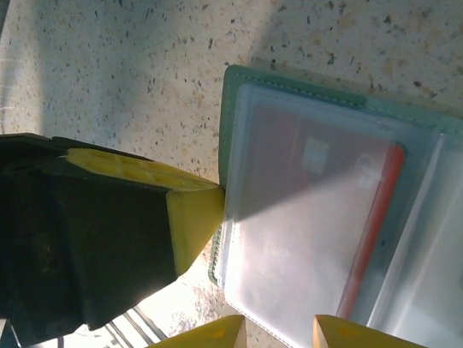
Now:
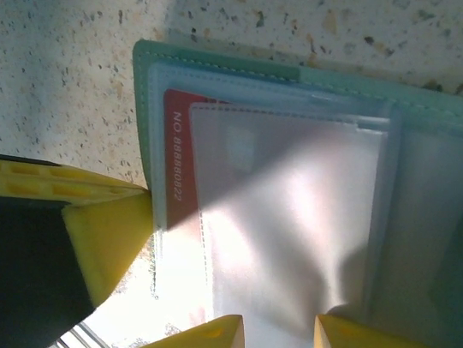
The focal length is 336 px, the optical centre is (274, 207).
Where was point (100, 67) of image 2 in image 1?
[185, 81]
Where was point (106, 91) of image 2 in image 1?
[187, 100]
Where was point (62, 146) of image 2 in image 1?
[137, 142]
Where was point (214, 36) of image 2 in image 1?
[290, 67]
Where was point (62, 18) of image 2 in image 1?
[157, 39]
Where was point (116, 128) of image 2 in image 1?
[192, 131]
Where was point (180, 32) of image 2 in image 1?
[261, 60]
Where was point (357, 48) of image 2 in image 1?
[407, 89]
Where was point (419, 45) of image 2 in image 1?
[456, 91]
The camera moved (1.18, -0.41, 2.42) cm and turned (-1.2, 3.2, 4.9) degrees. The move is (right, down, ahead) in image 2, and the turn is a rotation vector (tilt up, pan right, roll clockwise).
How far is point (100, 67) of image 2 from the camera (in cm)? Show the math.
Same point in image 1: (185, 81)
Lens distortion: small
With the camera's turn undone = (185, 81) rotated by (1.2, -3.2, -4.9) degrees = (153, 80)
Shift in x = 153 - 100 = 53 px
Pixels from centre = 153 - 274 = -121 px
Depth = (focal length * move right - pixels from centre * move ahead) / shift = (336 * 1.18 - (-121) * 2.42) / 53 = (396.48 - (-292.82)) / 53 = 689.3 / 53 = 13.0 cm
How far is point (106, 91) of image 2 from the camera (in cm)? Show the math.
Same point in image 1: (187, 100)
Lens distortion: small
With the camera's turn undone = (187, 100) rotated by (1.2, -3.2, -4.9) degrees = (157, 99)
Shift in x = 157 - 106 = 51 px
Pixels from centre = 157 - 274 = -117 px
Depth = (focal length * move right - pixels from centre * move ahead) / shift = (336 * 1.18 - (-117) * 2.42) / 51 = (396.48 - (-283.14)) / 51 = 679.62 / 51 = 13.3 cm
